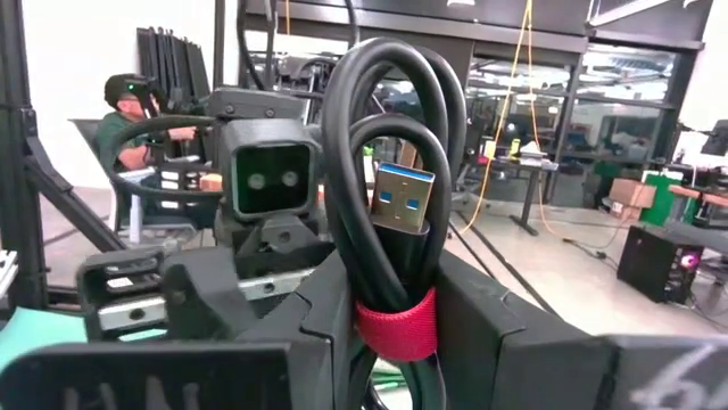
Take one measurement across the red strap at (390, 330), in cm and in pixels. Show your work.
True size: about 1.8 cm
Edge pixels: (361, 337), (436, 321)
Size in pixels = sqrt((436 - 361)^2 + (337 - 321)^2) = 77 px
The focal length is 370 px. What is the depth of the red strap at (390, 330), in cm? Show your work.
Distance from the camera = focal length * true size / size in pixels = 370 * 1.8 / 77 = 8.6 cm
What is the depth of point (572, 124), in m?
4.783
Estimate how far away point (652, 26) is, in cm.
435.0
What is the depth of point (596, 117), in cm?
474.2
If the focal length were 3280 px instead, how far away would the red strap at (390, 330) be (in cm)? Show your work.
Distance from the camera = focal length * true size / size in pixels = 3280 * 1.8 / 77 = 76.7 cm
